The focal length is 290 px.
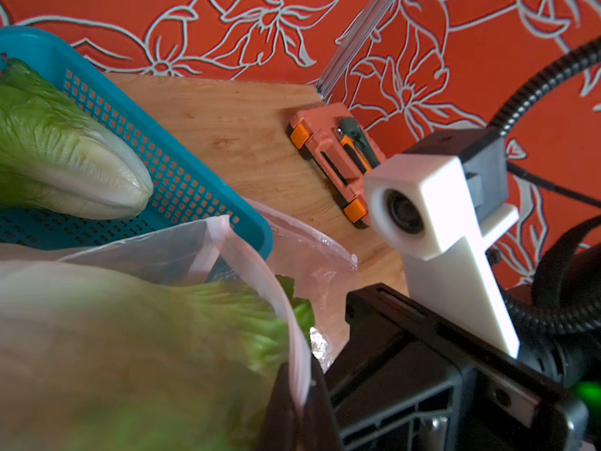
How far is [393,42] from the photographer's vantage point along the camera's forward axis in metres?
0.688

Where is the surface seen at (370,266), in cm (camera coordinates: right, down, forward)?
(13.8, 7.4, 57.5)

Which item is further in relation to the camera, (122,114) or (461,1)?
(461,1)

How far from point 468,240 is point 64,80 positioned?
16.89 inches

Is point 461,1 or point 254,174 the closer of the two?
point 254,174

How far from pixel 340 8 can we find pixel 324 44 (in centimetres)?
8.6

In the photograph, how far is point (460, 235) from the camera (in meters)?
0.104

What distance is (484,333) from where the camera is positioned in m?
0.126

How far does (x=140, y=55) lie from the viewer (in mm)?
476

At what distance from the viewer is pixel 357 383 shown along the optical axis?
0.123 metres

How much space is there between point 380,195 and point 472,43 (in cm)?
66.8

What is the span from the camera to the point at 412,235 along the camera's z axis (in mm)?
107

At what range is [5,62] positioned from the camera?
0.290 m

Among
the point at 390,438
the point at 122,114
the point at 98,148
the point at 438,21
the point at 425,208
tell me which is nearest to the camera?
the point at 425,208

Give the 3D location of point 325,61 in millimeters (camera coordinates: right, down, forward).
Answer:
(67, -412, 760)

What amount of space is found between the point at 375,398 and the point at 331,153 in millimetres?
531

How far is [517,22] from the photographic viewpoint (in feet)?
1.731
